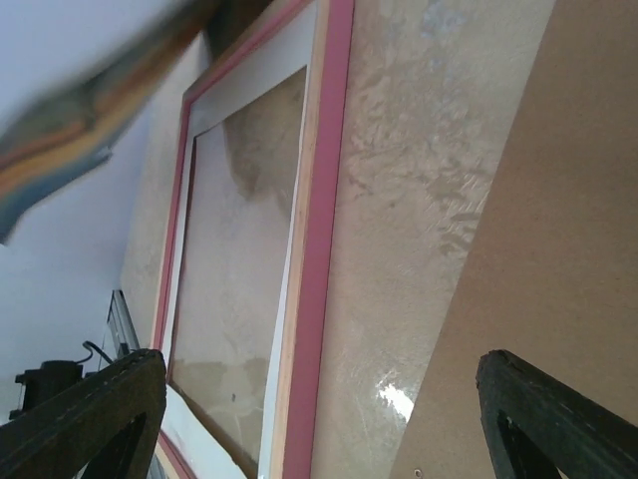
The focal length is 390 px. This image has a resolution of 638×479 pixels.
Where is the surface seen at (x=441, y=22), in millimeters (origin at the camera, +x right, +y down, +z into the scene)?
(63, -110, 199)

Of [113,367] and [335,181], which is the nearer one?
[113,367]

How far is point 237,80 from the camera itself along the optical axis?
418 mm

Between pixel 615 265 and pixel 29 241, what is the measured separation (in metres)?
0.941

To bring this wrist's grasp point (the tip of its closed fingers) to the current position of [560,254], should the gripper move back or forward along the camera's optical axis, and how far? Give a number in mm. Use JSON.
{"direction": "forward", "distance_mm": 43}

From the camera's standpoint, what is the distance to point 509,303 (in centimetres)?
15.1

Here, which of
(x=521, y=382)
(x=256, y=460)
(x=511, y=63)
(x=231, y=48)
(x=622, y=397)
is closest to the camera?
(x=521, y=382)

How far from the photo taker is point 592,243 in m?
0.131

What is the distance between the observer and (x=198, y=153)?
0.497 metres

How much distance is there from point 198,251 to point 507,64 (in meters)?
0.371

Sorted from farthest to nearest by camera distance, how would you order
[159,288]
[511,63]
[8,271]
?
[8,271], [159,288], [511,63]

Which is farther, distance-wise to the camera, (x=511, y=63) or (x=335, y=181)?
(x=335, y=181)

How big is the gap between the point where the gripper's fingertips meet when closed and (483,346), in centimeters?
9.2

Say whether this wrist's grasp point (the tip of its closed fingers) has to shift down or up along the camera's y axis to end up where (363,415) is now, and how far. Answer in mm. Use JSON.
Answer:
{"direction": "down", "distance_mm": 62}

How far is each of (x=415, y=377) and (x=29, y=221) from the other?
858mm

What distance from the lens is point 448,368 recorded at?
170 mm

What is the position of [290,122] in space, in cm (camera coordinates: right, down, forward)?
(-2.3, -9.2, 31.3)

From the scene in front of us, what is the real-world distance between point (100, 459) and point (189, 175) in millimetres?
470

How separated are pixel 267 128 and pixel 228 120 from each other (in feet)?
0.332

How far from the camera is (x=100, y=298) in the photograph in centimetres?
88.4

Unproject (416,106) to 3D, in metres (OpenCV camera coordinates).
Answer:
(0.051, -0.069, 0.205)

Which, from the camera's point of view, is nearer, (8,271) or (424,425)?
(424,425)

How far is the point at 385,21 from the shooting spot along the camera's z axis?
0.771ft

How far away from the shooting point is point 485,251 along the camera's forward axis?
0.162 meters

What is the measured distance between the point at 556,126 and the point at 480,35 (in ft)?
0.205

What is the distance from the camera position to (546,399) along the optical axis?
2.82 inches

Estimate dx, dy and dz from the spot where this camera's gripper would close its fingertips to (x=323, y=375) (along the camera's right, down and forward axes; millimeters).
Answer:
(2, 52, 144)
